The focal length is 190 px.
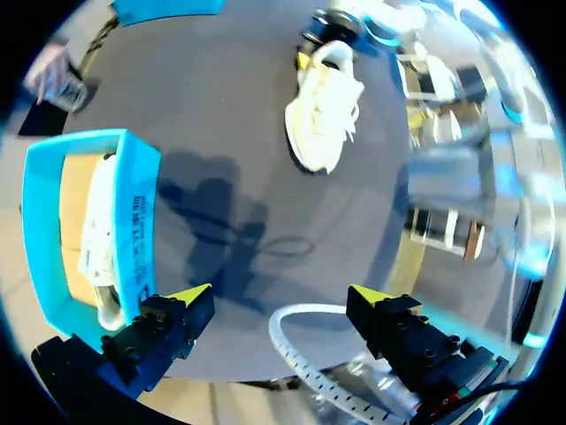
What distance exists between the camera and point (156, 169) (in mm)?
265

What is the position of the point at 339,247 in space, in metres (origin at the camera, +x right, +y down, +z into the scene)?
(0.133, 0.071, 0.416)

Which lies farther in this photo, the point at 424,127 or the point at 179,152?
the point at 424,127

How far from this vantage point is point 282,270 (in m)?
0.378

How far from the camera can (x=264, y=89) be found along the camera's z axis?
31.6cm

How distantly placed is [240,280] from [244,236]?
0.090 m

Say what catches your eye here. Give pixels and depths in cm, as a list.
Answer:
- shoe (323, 111): 26.7 cm
- box (133, 204): 19.4 cm

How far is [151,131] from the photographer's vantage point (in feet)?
0.852

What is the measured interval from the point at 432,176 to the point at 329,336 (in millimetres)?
756

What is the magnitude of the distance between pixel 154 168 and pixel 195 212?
11.0 centimetres

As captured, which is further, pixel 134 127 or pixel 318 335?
pixel 318 335

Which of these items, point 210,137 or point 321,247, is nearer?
point 210,137

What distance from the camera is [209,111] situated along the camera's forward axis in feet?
0.953

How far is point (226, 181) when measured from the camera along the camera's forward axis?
12.64 inches

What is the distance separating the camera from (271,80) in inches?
12.44

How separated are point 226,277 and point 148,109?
0.372 metres

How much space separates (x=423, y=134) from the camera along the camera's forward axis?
1.528 m

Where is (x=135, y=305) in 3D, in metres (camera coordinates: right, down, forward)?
(-0.220, 0.133, 0.194)
